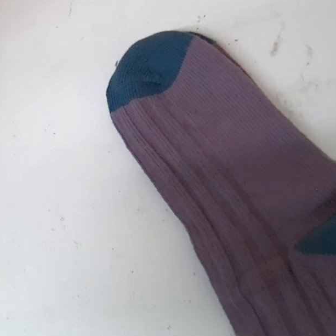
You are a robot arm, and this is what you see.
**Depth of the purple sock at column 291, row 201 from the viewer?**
20.3 centimetres

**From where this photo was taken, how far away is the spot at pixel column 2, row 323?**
23.2 centimetres

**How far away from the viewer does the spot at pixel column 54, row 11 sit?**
31.3 centimetres

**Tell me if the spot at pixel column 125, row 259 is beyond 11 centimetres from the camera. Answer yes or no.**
yes

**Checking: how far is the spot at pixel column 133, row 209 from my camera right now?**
23.4 centimetres

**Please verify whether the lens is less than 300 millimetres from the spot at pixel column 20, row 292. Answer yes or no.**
yes

